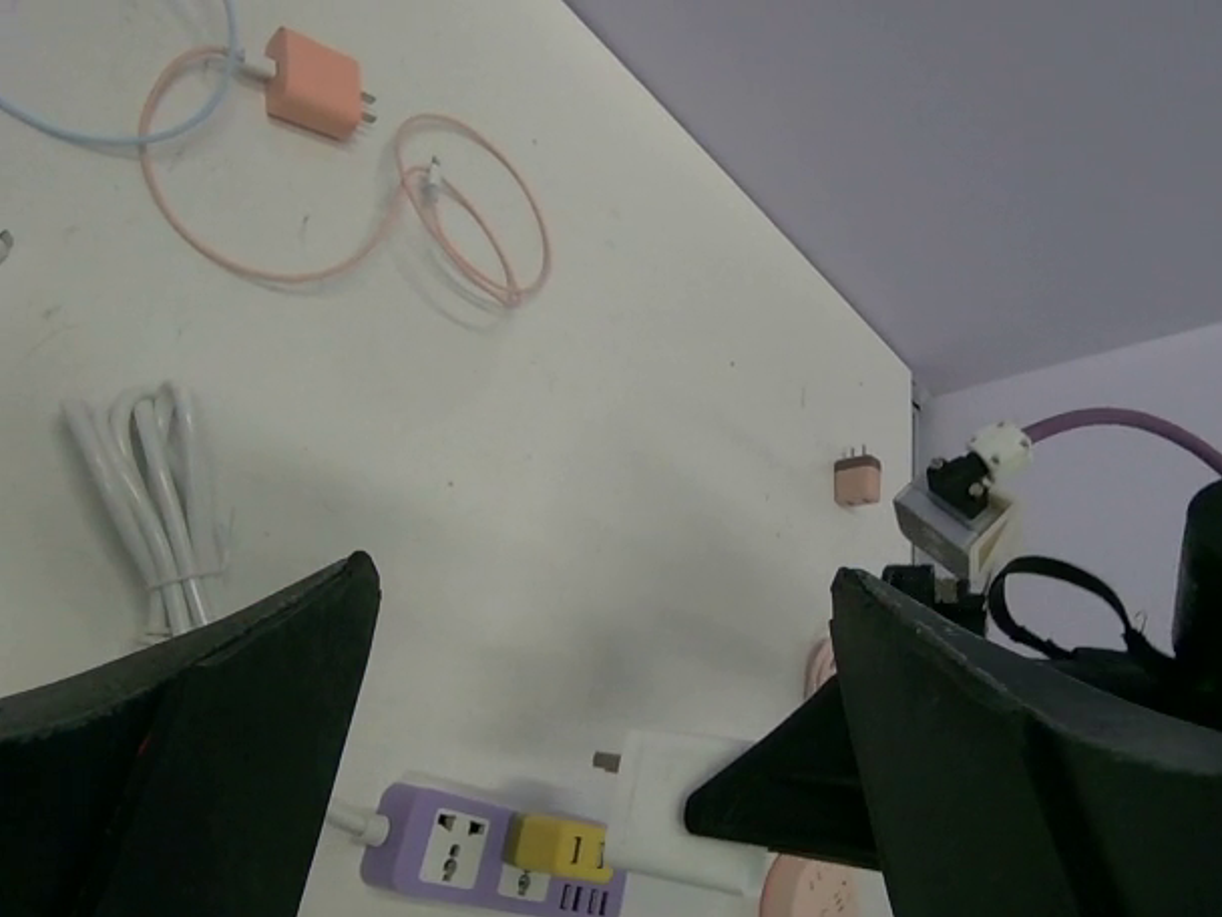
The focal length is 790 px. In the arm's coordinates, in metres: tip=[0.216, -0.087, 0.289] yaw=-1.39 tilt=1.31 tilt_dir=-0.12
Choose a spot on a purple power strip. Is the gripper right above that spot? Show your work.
Purple power strip: at (443, 849)
Going straight down, the gripper lands at: (130, 652)
Gap right in the picture ≈ 0.145 m
Gap up in the picture ≈ -0.086 m
Picture right, in the arm's axes = (cos(yaw), sin(yaw)) = (cos(-1.39), sin(-1.39)) = (0.180, -0.984)
Picture up, in the arm's axes = (-sin(yaw), cos(yaw)) = (0.984, 0.180)
Move = gap right × picture right + gap up × picture up = 0.145 × (0.180, -0.984) + (-0.086) × (0.984, 0.180) = (-0.059, -0.158) m
New position = tip + move = (0.216, -0.087) + (-0.059, -0.158) = (0.157, -0.245) m
Length of the move = √((-0.059)² + (-0.158)²) = 0.169 m
Lined up (within 0.02 m)? 0.169 ≥ 0.02, so no
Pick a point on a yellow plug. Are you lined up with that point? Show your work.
Yellow plug: at (553, 845)
Going straight down, the gripper lands at: (130, 652)
Gap right in the picture ≈ 0.180 m
Gap up in the picture ≈ -0.084 m
Picture right, in the arm's axes = (cos(yaw), sin(yaw)) = (cos(-1.39), sin(-1.39)) = (0.180, -0.984)
Picture up, in the arm's axes = (-sin(yaw), cos(yaw)) = (0.984, 0.180)
Move = gap right × picture right + gap up × picture up = 0.180 × (0.180, -0.984) + (-0.084) × (0.984, 0.180) = (-0.050, -0.192) m
New position = tip + move = (0.216, -0.087) + (-0.050, -0.192) = (0.166, -0.279) m
Length of the move = √((-0.050)² + (-0.192)²) = 0.198 m
Lined up (within 0.02 m)? 0.198 ≥ 0.02, so no
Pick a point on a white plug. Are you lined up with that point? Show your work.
White plug: at (662, 765)
Going straight down, the gripper lands at: (130, 652)
Gap right in the picture ≈ 0.145 m
Gap up in the picture ≈ -0.041 m
Picture right, in the arm's axes = (cos(yaw), sin(yaw)) = (cos(-1.39), sin(-1.39)) = (0.180, -0.984)
Picture up, in the arm's axes = (-sin(yaw), cos(yaw)) = (0.984, 0.180)
Move = gap right × picture right + gap up × picture up = 0.145 × (0.180, -0.984) + (-0.041) × (0.984, 0.180) = (-0.014, -0.150) m
New position = tip + move = (0.216, -0.087) + (-0.014, -0.150) = (0.202, -0.237) m
Length of the move = √((-0.014)² + (-0.150)²) = 0.151 m
Lined up (within 0.02 m)? 0.151 ≥ 0.02, so no
